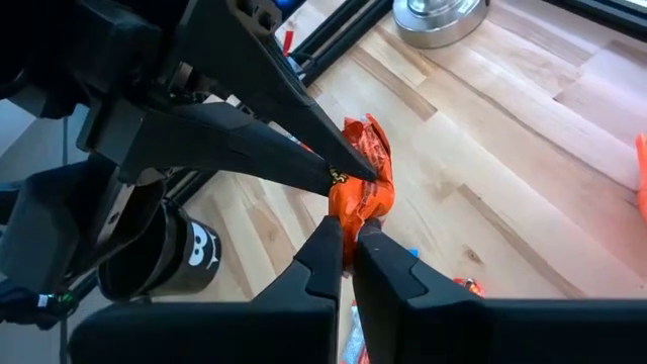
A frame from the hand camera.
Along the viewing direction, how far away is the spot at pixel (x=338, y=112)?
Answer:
503 mm.
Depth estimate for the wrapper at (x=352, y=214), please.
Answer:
102 mm.
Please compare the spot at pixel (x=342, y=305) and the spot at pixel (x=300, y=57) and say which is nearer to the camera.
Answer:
The spot at pixel (x=342, y=305).
